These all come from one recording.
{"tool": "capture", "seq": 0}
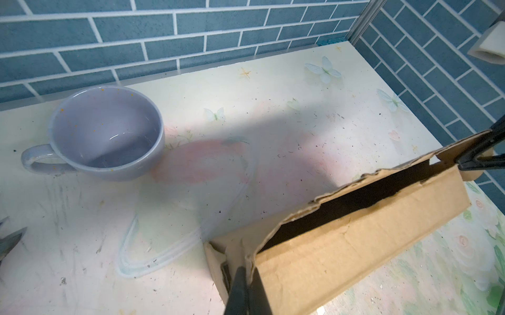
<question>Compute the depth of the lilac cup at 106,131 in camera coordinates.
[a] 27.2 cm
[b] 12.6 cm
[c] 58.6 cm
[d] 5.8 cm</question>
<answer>a</answer>
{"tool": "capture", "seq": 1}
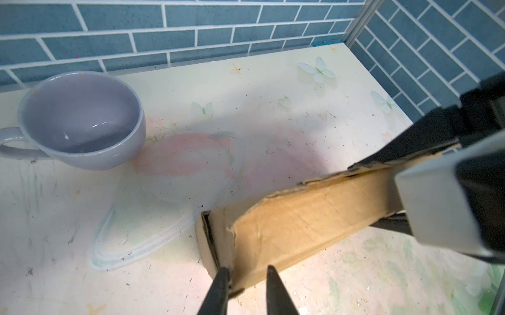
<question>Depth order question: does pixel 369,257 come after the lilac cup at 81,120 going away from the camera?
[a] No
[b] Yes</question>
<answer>b</answer>
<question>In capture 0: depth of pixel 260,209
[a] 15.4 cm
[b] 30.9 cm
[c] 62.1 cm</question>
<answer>b</answer>
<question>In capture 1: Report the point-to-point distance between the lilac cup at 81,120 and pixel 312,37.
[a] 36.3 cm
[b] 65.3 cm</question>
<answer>b</answer>
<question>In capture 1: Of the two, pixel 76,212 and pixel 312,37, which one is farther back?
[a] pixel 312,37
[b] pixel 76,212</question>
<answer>a</answer>
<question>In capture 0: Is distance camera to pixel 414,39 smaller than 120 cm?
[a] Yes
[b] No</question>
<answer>a</answer>
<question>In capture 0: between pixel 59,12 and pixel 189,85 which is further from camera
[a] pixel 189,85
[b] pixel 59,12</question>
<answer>a</answer>
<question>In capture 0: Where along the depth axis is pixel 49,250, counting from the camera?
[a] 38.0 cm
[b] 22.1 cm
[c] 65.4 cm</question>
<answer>b</answer>
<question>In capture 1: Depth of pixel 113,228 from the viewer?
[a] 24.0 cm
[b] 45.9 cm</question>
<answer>a</answer>
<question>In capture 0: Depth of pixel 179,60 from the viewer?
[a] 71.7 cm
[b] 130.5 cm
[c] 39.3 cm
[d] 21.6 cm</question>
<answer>c</answer>
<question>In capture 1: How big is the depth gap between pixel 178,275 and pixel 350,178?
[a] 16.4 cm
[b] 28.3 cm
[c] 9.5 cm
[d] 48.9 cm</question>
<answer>c</answer>
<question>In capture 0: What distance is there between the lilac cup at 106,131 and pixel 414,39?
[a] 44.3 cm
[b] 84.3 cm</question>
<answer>b</answer>
